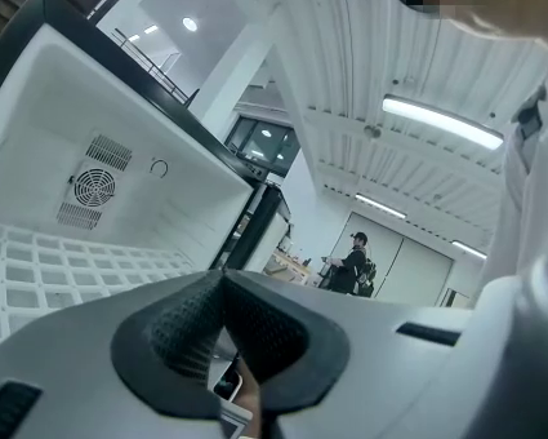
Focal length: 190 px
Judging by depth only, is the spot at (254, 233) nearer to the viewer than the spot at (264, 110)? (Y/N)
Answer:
Y
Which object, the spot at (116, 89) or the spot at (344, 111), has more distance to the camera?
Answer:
The spot at (344, 111)
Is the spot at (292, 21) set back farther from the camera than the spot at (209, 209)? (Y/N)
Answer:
Y
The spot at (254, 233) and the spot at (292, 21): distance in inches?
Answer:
85 in
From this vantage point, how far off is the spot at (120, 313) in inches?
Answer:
2 in
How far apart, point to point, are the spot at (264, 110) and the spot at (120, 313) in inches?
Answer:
203 in
